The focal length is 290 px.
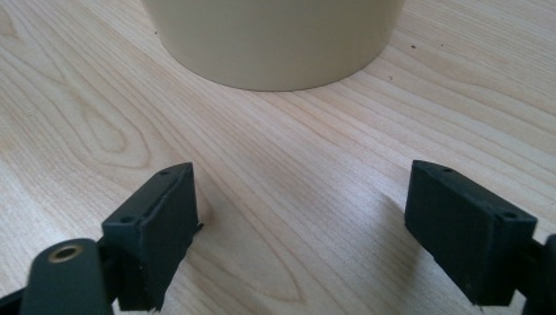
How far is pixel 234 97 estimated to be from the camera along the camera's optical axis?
0.131 m

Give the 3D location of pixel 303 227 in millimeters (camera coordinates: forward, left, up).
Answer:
(101, -9, -25)

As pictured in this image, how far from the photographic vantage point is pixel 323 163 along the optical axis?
0.114 m

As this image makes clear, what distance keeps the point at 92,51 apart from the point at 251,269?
0.448 ft

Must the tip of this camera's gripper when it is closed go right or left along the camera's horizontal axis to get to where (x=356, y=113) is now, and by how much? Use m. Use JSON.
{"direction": "right", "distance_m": 0.026}

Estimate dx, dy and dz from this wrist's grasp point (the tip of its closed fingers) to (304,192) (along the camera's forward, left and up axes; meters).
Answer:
(-0.004, -0.002, -0.007)

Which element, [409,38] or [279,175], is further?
[409,38]

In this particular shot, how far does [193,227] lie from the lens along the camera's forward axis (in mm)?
92

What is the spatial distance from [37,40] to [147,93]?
3.04 inches

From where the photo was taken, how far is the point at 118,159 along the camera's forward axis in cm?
11.5

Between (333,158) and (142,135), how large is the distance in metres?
0.081

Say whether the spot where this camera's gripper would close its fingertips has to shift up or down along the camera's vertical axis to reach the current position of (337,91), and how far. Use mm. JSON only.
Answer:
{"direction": "up", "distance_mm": 37}

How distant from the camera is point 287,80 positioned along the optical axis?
5.00 inches

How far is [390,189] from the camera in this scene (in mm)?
109

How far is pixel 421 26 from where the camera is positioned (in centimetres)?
15.6

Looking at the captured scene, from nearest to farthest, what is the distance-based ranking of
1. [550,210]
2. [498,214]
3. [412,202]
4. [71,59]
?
[498,214]
[412,202]
[550,210]
[71,59]

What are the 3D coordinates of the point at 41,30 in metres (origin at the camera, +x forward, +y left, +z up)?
(0.154, 0.129, 0.069)

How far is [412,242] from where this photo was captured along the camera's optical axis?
0.099 meters

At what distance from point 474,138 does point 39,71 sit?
204 mm

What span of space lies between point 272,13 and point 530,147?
0.118 metres

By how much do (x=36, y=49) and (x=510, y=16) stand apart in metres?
0.259

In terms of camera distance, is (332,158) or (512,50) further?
(512,50)

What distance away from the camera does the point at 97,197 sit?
0.107 metres

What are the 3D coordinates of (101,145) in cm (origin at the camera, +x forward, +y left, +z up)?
(11.8, 7.3, 0.5)

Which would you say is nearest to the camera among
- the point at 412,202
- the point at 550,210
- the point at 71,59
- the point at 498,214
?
the point at 498,214

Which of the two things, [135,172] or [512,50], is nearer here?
[135,172]

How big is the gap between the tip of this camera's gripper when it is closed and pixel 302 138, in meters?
0.016
